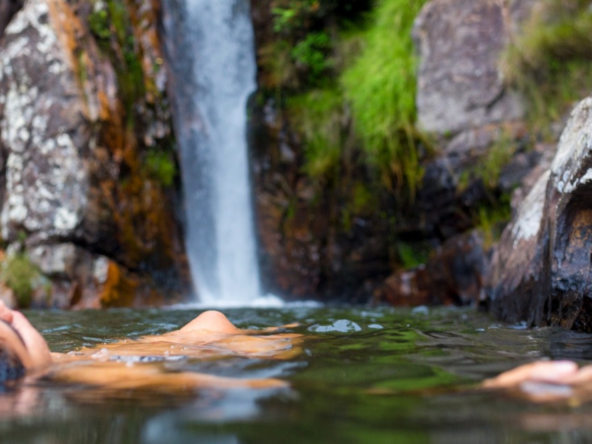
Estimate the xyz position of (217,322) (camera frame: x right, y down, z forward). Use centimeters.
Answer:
(-49, 63, 339)

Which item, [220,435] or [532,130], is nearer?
[220,435]

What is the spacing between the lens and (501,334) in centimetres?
343

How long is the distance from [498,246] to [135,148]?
6639mm

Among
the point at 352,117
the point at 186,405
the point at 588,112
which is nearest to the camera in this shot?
the point at 186,405

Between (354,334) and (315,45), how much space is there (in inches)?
371

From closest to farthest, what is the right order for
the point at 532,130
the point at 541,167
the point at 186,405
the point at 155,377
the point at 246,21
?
1. the point at 186,405
2. the point at 155,377
3. the point at 541,167
4. the point at 532,130
5. the point at 246,21

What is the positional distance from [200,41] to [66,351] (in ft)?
34.6

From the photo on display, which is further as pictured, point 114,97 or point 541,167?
point 114,97

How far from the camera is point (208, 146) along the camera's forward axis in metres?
11.7

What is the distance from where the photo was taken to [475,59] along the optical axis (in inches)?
352

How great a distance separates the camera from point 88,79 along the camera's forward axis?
894 cm

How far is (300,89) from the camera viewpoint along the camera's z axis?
38.3ft

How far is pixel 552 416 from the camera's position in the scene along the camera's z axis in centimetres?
147

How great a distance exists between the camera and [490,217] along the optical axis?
828cm

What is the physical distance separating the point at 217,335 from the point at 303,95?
902 cm

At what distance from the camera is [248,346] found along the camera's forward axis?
110 inches

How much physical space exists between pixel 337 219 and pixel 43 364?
332 inches

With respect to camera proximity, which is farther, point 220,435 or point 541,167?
point 541,167

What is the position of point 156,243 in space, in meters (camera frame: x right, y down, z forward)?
(-2.56, 0.40, 9.85)

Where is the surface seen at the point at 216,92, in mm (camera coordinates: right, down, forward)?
(-1775, -2880, 12077)

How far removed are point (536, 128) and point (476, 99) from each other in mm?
1059

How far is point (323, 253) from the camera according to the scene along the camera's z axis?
1065cm
